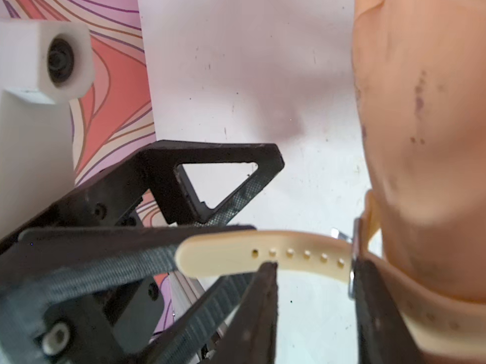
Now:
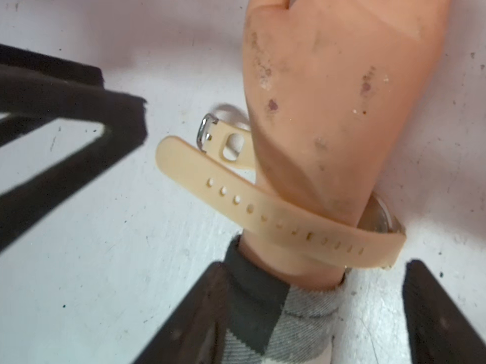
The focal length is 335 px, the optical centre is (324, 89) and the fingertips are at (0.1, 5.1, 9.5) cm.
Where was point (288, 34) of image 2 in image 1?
[371, 42]
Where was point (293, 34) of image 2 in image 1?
[374, 42]
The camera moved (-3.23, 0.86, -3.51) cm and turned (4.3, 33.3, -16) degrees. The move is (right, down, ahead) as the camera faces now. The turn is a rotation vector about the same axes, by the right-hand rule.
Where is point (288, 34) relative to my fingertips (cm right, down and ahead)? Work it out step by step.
Match in image 1: (371, 42)
Lens distortion: small
With the camera's turn undone = (371, 42) rotated by (-4.3, -33.3, 16) degrees = (178, 52)
Shift in x = 178 - 288 = -110 px
Pixels from centre = 178 - 324 = -146 px
Depth = (focal length · move right - pixels from centre · move ahead) / shift = (335 · (-3.23) - (-146) · (-3.51)) / (-110) = (-1082.05 - 512.46) / (-110) = -1594.51 / (-110) = 14.5 cm
Right of the camera ≈ -1.5 cm
Down from the camera ≈ -2.2 cm
From the fingertips = (right, down, depth) - fingertips = (-1.5, -2.2, 14.5) - (0.1, 5.1, 9.5) = (-1.6, -7.3, 5.0) cm
Between the fingers? no
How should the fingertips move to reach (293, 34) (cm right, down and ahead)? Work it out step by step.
Match in image 1: (374, 42)
Lens distortion: small
With the camera's turn undone = (374, 42) rotated by (-4.3, -33.3, 16) degrees = (181, 53)
Shift in x = 181 - 293 = -112 px
Pixels from centre = 181 - 324 = -143 px
Depth = (focal length · move right - pixels from centre · move ahead) / shift = (335 · (-3.23) - (-143) · (-3.51)) / (-112) = (-1082.05 - 501.93) / (-112) = -1583.98 / (-112) = 14.1 cm
Right of the camera = (x - centre x) · depth / focal length = (293 - 324) · 14.1 / 335 = -1.3 cm
Down from the camera = (y - centre y) · depth / focal length = (34 - 89) · 14.1 / 335 = -2.3 cm
From the fingertips = (right, down, depth) - fingertips = (-1.3, -2.3, 14.1) - (0.1, 5.1, 9.5) = (-1.4, -7.4, 4.6) cm
Between the fingers? no
